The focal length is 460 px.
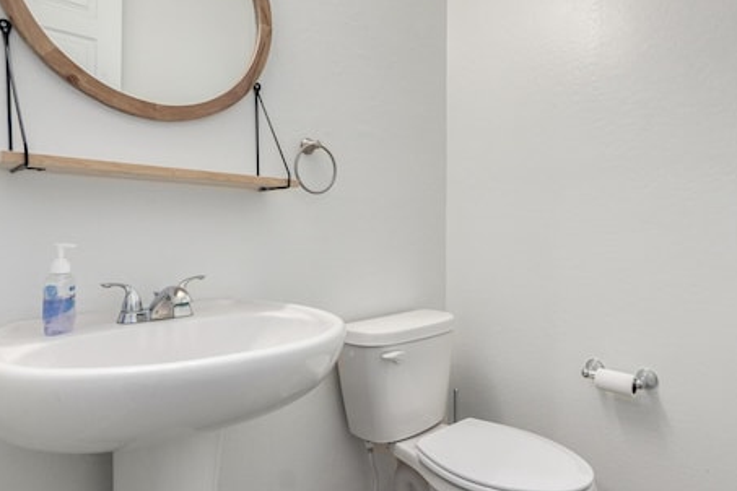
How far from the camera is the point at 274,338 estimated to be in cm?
99

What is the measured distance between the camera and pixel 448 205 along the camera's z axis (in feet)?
5.86

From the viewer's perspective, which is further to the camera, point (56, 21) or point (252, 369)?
point (56, 21)

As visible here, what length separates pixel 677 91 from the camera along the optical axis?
121cm

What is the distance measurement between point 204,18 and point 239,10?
10cm

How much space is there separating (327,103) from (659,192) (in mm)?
1006

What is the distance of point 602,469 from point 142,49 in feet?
5.61

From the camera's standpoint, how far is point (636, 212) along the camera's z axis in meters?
1.30

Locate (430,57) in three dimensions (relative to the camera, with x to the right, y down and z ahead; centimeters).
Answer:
(24, -72, 171)

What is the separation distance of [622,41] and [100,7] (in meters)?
1.38

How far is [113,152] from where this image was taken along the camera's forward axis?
102cm

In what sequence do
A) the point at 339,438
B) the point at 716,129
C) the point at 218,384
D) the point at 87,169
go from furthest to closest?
the point at 339,438 → the point at 716,129 → the point at 87,169 → the point at 218,384

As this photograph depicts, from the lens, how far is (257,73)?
1.22 m

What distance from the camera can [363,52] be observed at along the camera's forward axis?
4.85 feet

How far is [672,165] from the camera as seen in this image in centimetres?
122

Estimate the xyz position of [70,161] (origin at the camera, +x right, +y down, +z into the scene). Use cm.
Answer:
(-54, -16, 87)

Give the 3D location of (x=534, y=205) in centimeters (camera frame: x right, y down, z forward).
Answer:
(57, -14, 153)

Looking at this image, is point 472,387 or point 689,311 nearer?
point 689,311

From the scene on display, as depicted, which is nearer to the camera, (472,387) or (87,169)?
(87,169)

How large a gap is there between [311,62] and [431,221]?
0.72 m

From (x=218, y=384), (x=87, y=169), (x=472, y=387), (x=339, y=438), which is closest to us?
(x=218, y=384)

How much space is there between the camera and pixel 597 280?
1382 millimetres

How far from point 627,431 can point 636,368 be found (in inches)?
7.7
